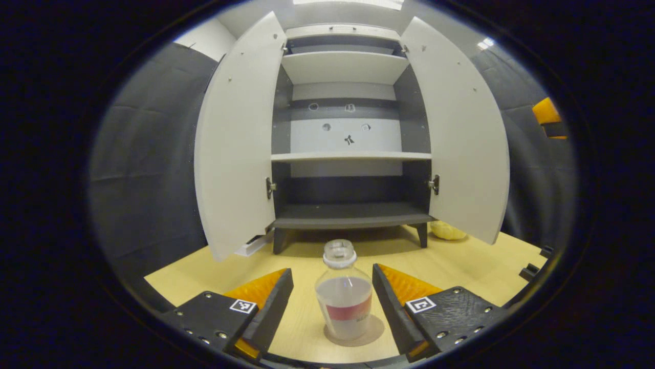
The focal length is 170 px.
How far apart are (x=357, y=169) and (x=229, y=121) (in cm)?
53.6

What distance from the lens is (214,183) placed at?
220 millimetres

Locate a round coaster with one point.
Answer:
(375,330)

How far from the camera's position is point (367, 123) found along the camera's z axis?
2.237 feet

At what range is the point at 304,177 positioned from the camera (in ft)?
2.234

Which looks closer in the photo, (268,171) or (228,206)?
(228,206)

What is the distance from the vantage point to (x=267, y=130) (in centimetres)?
42.4

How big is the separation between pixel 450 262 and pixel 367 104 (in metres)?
0.800

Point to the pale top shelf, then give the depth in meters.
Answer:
(343, 66), 0.525 meters

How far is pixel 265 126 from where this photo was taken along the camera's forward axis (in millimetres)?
406

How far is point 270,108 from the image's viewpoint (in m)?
0.430

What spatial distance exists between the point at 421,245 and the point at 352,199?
14.18 inches

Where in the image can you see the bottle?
(344, 294)

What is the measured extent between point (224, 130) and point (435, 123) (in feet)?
1.753

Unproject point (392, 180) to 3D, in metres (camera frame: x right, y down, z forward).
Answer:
(0.286, -0.029, 0.679)

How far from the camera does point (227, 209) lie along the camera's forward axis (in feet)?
0.837

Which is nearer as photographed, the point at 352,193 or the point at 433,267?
the point at 433,267

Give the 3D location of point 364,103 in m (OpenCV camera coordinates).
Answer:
(0.175, -0.444, 0.668)

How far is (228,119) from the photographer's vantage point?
24.3 cm

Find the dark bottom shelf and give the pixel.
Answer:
[353,214]

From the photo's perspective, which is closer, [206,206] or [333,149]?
[206,206]

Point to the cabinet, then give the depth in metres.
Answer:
[350,154], 0.412 metres
